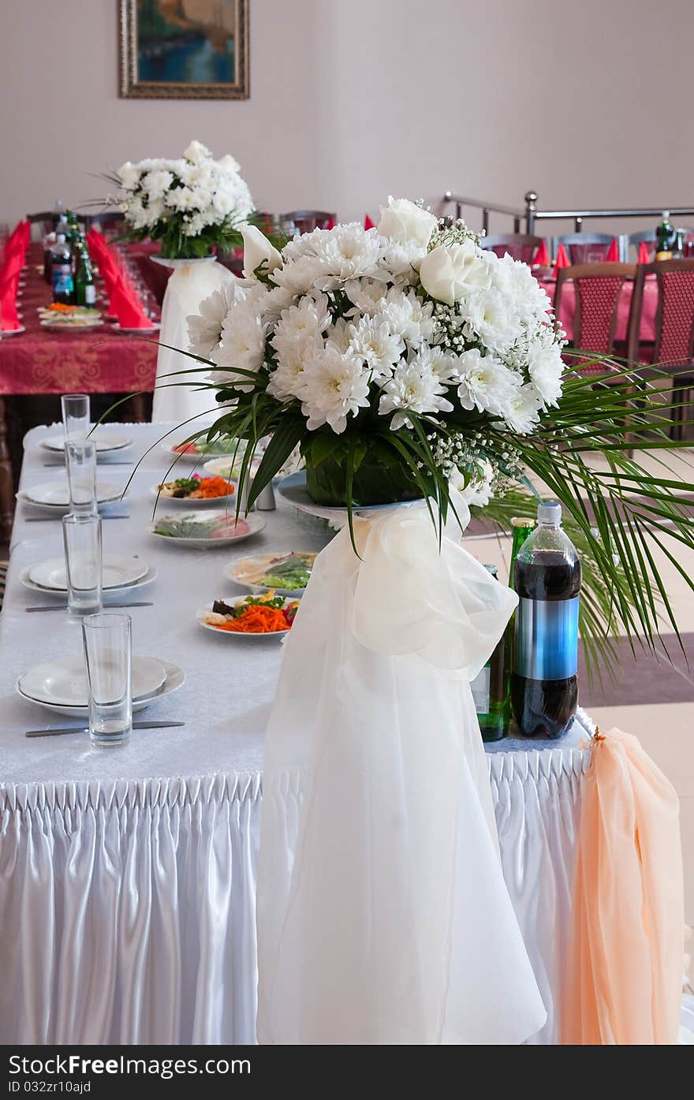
Distance from the stacked white plate at 75,687 to the white flower bouquet at 384,358?
0.78 meters
Does the white flower bouquet at 384,358 appear closer to the camera than the stacked white plate at 75,687 in this picture? Write 1 for yes and 0 for no.
1
Give the depth of the silver knife at 86,728 relative to the camera.
2.50 meters
